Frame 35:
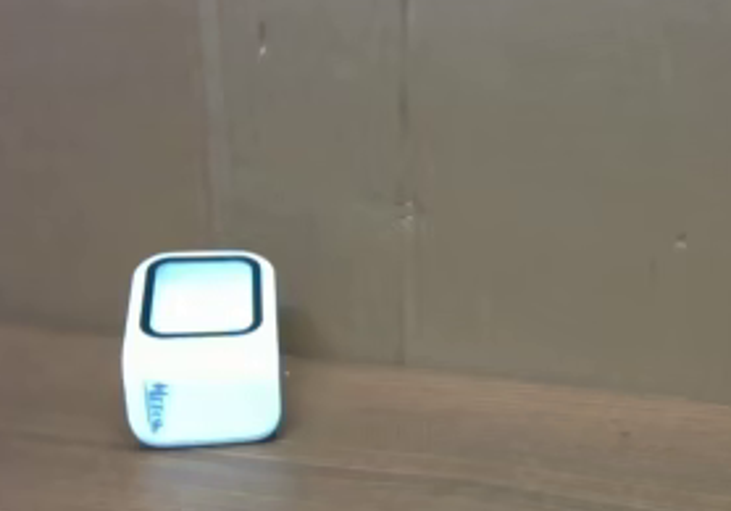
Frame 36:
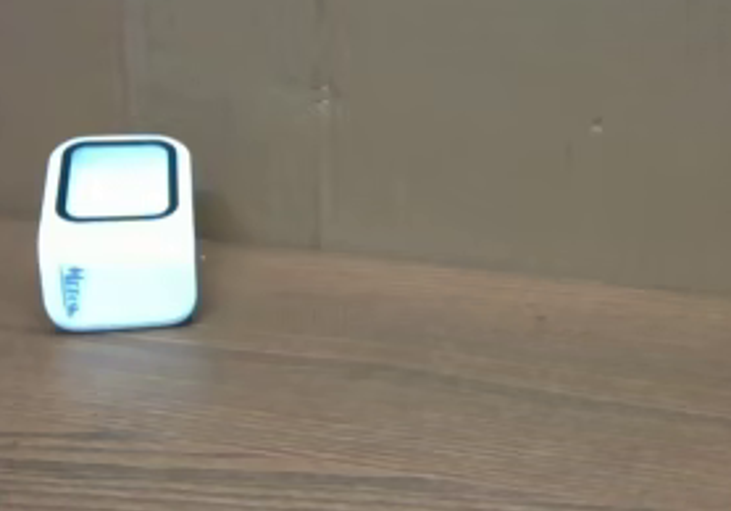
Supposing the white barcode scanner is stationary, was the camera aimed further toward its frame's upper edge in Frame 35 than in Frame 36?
yes
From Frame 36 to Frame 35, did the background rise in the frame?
no
